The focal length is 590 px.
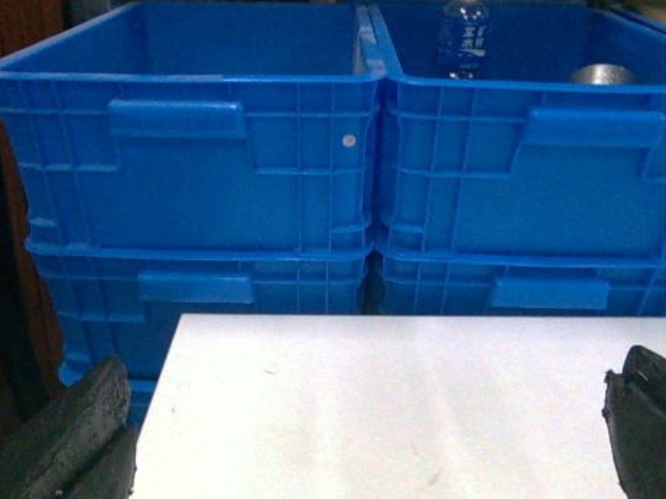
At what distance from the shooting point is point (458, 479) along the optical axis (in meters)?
0.382

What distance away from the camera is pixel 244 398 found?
0.440m

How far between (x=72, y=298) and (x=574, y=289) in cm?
45.5

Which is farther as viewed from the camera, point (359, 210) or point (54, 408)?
point (359, 210)

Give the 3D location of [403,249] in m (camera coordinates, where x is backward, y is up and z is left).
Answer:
(-0.517, 0.000, -0.062)

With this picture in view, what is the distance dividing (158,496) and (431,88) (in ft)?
1.119

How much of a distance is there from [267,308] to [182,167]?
15.3 centimetres

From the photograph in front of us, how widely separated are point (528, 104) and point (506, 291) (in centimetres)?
16.6

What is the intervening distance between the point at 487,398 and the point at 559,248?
15.7cm

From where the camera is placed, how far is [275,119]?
0.449 meters

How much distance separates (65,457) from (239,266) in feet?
1.426

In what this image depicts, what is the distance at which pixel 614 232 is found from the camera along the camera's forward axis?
1.665 feet

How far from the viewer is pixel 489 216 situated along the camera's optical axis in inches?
19.68

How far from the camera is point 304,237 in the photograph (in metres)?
0.506

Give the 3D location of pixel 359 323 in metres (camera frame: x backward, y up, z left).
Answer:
(-0.518, -0.065, -0.023)

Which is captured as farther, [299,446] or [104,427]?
[299,446]

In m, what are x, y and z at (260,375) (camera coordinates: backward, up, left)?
(-0.462, -0.099, 0.057)

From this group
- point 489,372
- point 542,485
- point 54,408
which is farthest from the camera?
point 489,372

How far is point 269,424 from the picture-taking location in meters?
0.420

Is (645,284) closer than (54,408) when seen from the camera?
No

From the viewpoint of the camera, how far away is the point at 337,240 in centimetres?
50.8

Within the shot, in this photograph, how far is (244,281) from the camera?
0.513 meters

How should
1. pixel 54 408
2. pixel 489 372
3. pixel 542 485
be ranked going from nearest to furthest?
pixel 54 408 → pixel 542 485 → pixel 489 372
